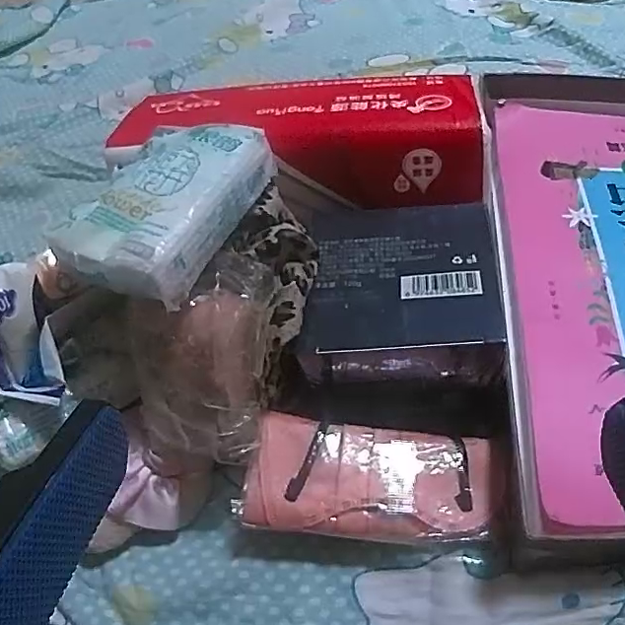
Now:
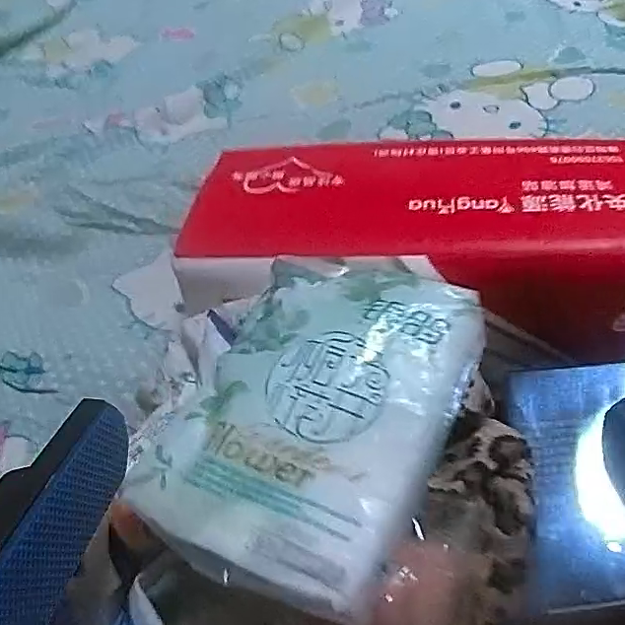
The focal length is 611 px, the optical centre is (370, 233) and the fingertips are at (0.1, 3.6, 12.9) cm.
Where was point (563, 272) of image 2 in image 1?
[349, 143]
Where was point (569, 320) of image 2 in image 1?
[360, 182]
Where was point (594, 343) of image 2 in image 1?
[380, 199]
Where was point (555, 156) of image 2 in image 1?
[367, 84]
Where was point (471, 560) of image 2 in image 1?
[258, 303]
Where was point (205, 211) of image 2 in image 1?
[129, 123]
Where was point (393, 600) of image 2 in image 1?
[197, 307]
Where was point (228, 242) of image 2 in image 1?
[139, 136]
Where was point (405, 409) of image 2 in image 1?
[205, 178]
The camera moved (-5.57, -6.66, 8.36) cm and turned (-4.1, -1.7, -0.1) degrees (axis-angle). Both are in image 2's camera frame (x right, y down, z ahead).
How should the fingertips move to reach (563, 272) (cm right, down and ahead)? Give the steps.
In image 1: (349, 143)
Lens distortion: small
With the camera's turn undone = (349, 143) rotated by (4.1, 1.7, 0.1) degrees = (367, 98)
Shift in x = 367 − 563 = -196 px
Pixels from centre = 367 − 370 = -3 px
Depth = (focal length × move right − pixels from centre × move ahead) / shift = (611 × (-5.57) − (-3) × 8.36) / (-196) = (-3403.27 − (-25.08)) / (-196) = -3378.19 / (-196) = 17.2 cm
Right of the camera ≈ 5.6 cm
Down from the camera ≈ 1.1 cm
From the fingertips = (right, down, depth) − fingertips = (5.6, 1.1, 17.2) − (0.1, 3.6, 12.9) = (5.5, -2.5, 4.3) cm
Between the fingers? no
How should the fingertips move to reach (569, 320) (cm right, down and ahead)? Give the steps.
In image 1: (360, 182)
Lens distortion: small
With the camera's turn undone = (360, 182) rotated by (4.1, 1.7, 0.1) degrees = (378, 138)
Shift in x = 378 − 569 = -191 px
Pixels from centre = 378 − 370 = 8 px
Depth = (focal length × move right − pixels from centre × move ahead) / shift = (611 × (-5.57) − 8 × 8.36) / (-191) = (-3403.27 − 66.88) / (-191) = -3470.15 / (-191) = 18.2 cm
Right of the camera ≈ 6.2 cm
Down from the camera ≈ 2.7 cm
From the fingertips = (right, down, depth) − fingertips = (6.2, 2.7, 18.2) − (0.1, 3.6, 12.9) = (6.1, -0.9, 5.3) cm
Between the fingers? no
